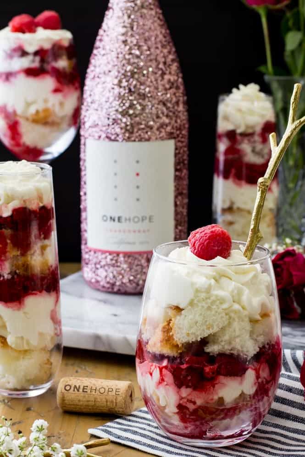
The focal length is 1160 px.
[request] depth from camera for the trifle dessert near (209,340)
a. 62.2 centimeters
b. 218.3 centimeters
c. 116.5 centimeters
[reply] a.
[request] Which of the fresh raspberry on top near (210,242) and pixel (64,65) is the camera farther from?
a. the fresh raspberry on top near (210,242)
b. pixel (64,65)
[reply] b.
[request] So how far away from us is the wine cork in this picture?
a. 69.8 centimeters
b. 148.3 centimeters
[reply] a.
